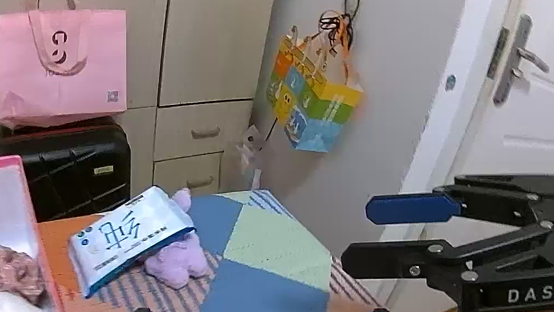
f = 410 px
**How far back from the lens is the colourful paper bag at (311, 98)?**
0.934 m.

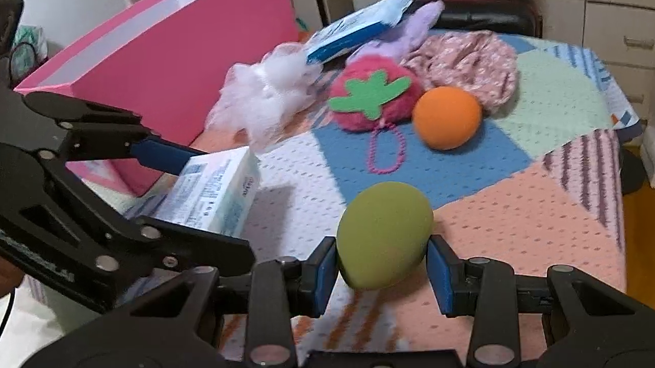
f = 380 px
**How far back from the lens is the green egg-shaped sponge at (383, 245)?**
0.136 m.

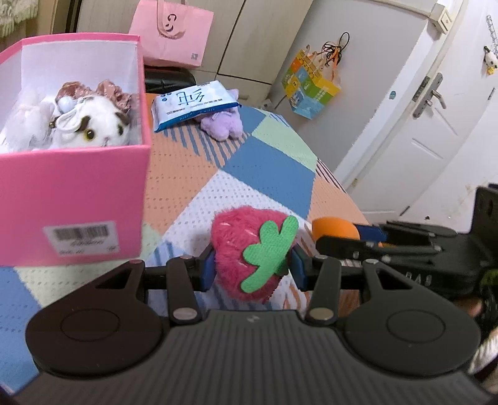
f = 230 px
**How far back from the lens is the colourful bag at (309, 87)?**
0.828 m.

